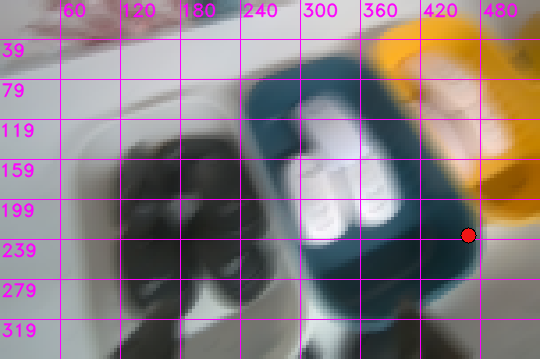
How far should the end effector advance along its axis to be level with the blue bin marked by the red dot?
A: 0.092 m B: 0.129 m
B
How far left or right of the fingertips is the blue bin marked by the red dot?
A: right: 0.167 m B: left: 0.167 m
A
